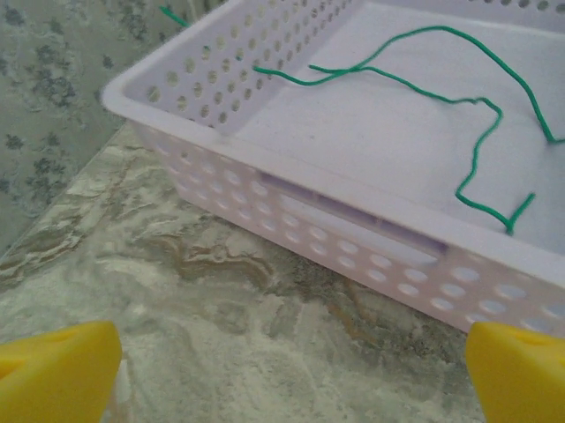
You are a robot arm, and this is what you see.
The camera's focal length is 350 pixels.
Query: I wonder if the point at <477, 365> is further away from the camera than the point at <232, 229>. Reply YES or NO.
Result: NO.
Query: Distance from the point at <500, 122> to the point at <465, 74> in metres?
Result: 0.063 m.
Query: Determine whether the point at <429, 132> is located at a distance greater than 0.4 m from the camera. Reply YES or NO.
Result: NO.
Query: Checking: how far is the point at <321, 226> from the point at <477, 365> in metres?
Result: 0.076 m.
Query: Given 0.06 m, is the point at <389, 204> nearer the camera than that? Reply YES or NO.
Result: NO.
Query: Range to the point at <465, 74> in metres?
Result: 0.282 m.
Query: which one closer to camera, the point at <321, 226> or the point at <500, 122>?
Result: The point at <321, 226>.
